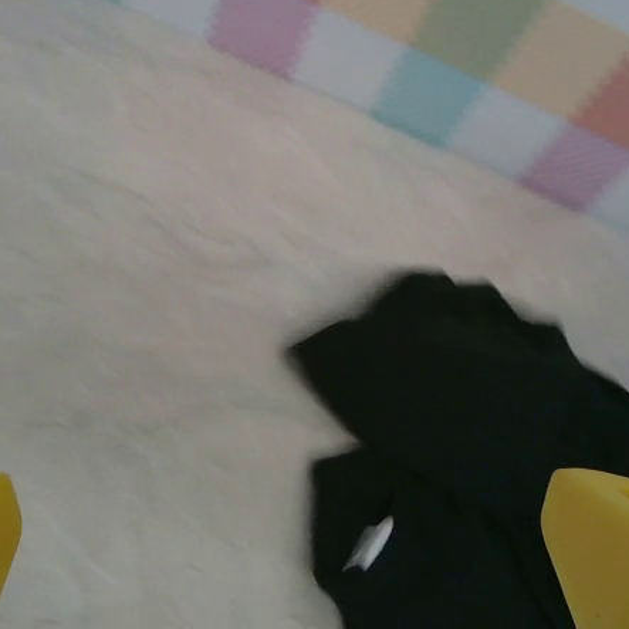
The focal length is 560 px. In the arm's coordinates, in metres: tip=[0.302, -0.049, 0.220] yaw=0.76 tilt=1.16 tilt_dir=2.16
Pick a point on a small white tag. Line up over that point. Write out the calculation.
Small white tag: pixel (369, 545)
Spot straight below the gripper: below the image
Gap right in the image ≈ 0.117 m
Gap up in the image ≈ 0.045 m
Image right, in the arm's axes = (cos(yaw), sin(yaw)) = (cos(0.76), sin(0.76)) = (0.725, 0.689)
Image up, in the arm's axes = (-sin(yaw), cos(yaw)) = (-0.689, 0.725)
Move = gap right × image right + gap up × image up = 0.117 × (0.725, 0.689) + 0.045 × (-0.689, 0.725) = (0.054, 0.113) m
Goal = tip + move = (0.302, -0.049) + (0.054, 0.113) = (0.356, 0.064) m
Distance to move = √(0.054² + 0.113²) = 0.125 m
Lined up before the move (within 0.02 m)? 0.125 ≥ 0.02, so no
